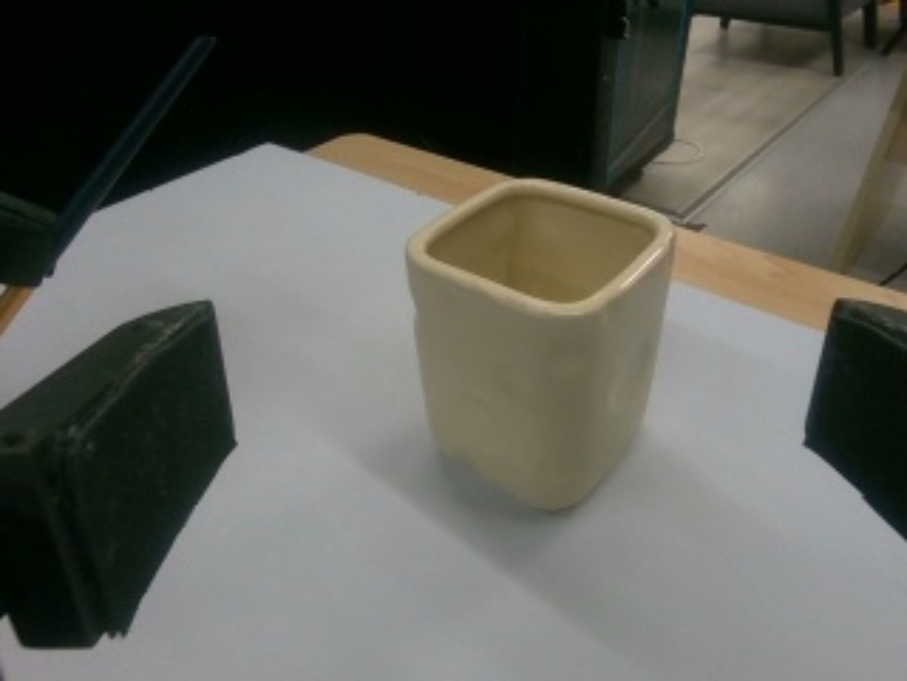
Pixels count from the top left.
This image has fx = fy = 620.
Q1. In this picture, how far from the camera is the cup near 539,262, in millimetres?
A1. 278

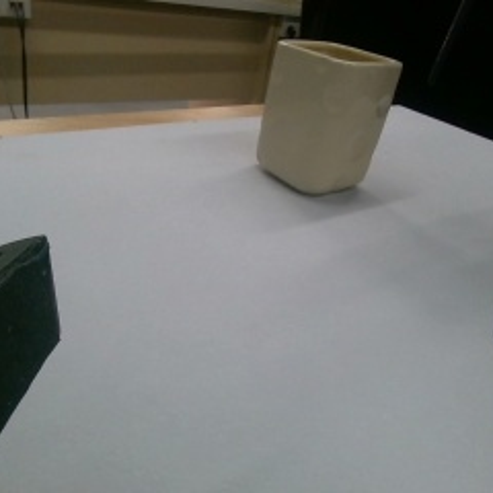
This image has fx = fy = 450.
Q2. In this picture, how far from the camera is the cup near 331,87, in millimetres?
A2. 321

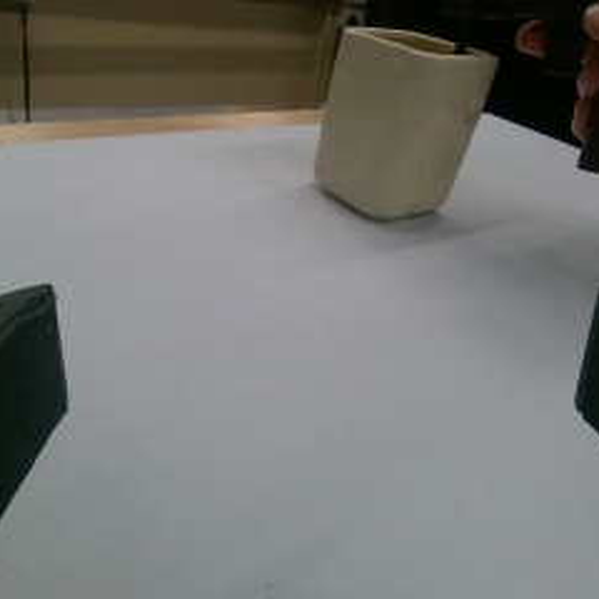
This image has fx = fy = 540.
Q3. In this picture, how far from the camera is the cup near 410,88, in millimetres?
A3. 315

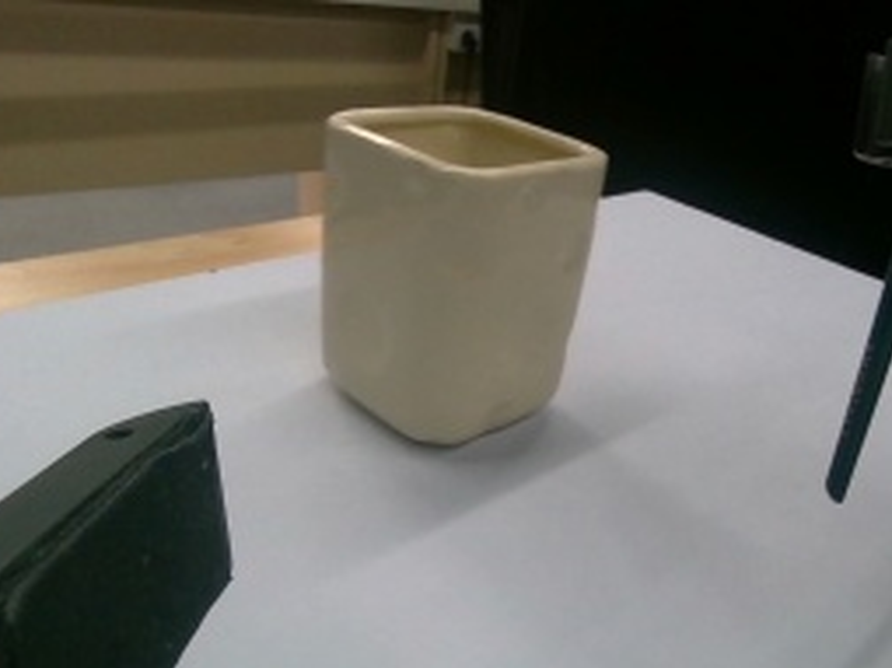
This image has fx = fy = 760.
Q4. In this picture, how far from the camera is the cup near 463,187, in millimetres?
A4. 233

